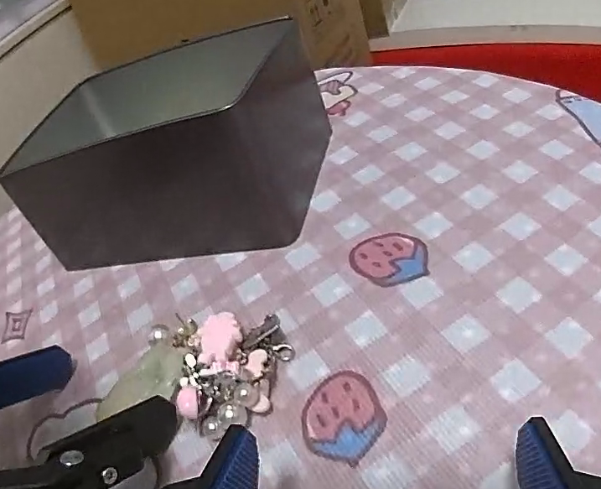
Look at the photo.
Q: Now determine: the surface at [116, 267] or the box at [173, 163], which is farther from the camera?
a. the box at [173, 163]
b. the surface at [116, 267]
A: b. the surface at [116, 267]
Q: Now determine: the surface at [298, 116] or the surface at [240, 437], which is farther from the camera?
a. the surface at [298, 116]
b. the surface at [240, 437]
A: a. the surface at [298, 116]
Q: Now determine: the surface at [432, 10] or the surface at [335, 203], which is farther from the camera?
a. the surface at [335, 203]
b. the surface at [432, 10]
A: b. the surface at [432, 10]
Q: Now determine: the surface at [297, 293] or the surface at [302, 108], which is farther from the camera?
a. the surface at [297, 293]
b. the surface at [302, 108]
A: b. the surface at [302, 108]
